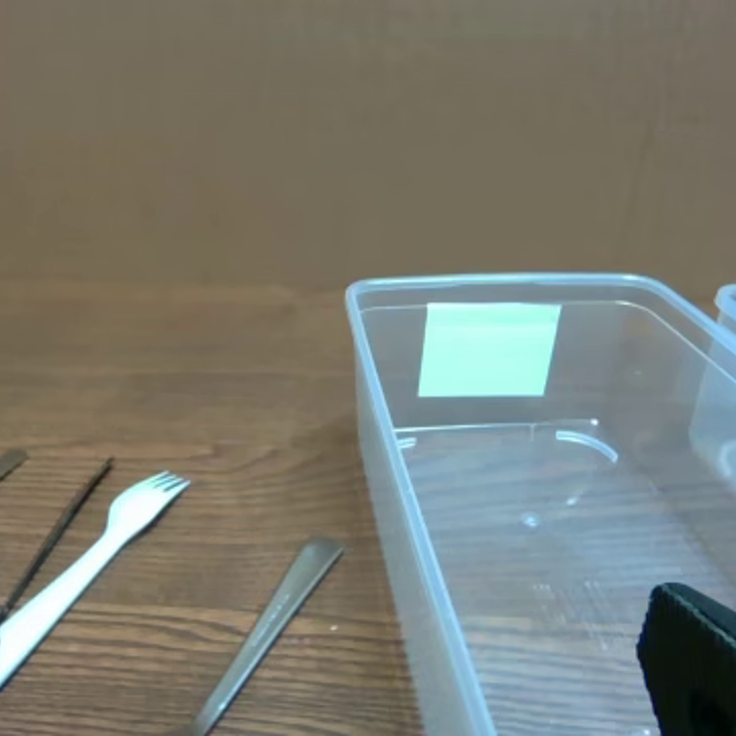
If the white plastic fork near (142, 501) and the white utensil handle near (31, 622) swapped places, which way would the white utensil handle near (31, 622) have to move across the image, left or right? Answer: right
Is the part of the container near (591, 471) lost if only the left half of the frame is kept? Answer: yes
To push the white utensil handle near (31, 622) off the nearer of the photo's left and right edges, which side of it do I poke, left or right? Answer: right
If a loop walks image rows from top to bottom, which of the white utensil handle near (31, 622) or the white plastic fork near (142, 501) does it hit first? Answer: the white plastic fork
